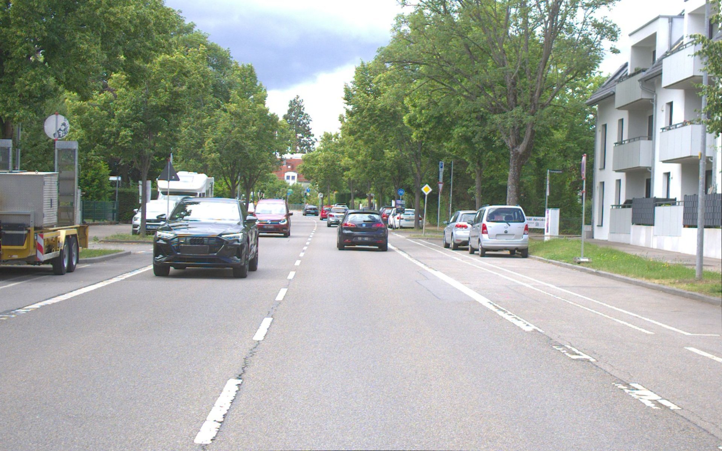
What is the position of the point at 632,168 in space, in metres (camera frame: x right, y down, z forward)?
(12.12, -2.28, 57.02)

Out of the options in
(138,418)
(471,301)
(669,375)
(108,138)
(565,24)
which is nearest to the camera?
(138,418)

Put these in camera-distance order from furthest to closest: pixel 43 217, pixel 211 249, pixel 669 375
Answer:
pixel 211 249, pixel 43 217, pixel 669 375

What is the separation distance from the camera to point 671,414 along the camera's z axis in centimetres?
995

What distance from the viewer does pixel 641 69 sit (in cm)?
5844

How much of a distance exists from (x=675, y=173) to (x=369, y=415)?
44.3 metres

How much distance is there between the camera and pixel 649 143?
54041 millimetres

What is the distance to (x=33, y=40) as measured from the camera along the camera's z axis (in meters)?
31.2

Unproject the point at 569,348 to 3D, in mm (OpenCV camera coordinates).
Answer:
(2381, 1432, 14553)

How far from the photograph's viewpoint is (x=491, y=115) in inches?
2131

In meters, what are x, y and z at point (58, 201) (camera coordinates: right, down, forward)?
(-5.68, -0.37, 24.43)

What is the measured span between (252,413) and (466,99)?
53920 mm

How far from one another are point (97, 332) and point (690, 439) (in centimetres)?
813

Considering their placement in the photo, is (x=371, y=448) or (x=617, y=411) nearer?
(x=371, y=448)

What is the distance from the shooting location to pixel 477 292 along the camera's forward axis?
23658 millimetres

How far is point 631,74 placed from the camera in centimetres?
6366

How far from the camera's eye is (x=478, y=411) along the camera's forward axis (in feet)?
32.2

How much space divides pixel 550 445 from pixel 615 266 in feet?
80.9

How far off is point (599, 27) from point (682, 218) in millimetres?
10205

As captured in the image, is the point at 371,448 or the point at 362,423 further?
the point at 362,423

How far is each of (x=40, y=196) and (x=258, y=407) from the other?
604 inches

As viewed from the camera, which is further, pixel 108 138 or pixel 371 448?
pixel 108 138

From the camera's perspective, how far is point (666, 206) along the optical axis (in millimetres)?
49476
